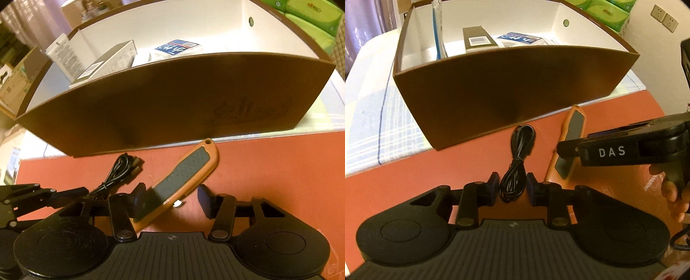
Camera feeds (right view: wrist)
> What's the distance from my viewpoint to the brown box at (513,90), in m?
The brown box at (513,90) sits about 0.150 metres away.
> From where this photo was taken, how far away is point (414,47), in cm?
Its depth is about 17.3 centimetres.
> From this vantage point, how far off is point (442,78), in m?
Estimated at 0.100 metres.
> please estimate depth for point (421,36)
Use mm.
Close to 235 millimetres.
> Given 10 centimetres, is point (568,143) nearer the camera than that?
No
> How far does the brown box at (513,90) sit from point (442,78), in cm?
Looks like 7.0 centimetres.
